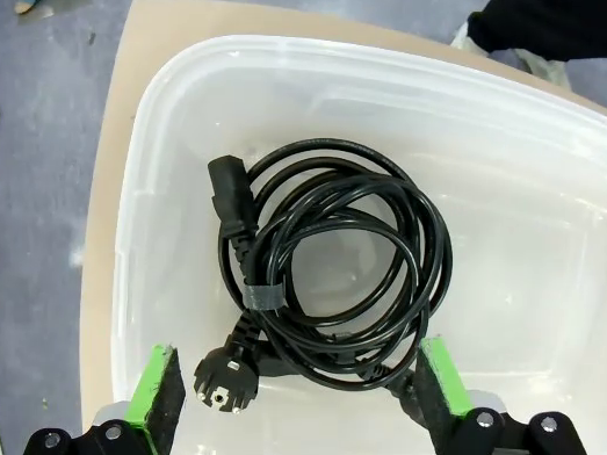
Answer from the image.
sensor-to-spot at pixel <91, 102> distance	108.1 cm
the spot at pixel <289, 165> depth from viewpoint	23.0 cm
the spot at pixel <202, 177> camera range	23.1 cm
point-to-point distance the spot at pixel <56, 170>–the spot at pixel <202, 177>	110.8 cm
the spot at pixel <417, 280> depth	22.0 cm
